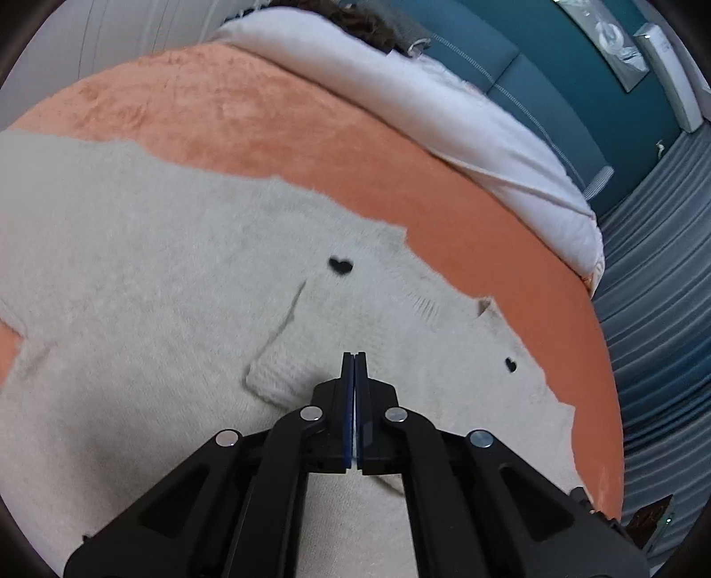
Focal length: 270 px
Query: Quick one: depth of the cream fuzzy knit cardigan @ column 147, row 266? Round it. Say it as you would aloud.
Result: Thirteen centimetres.
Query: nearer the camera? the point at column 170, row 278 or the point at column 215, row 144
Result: The point at column 170, row 278.
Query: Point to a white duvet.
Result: column 444, row 106
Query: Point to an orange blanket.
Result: column 276, row 119
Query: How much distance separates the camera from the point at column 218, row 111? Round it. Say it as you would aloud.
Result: Twenty-seven centimetres.
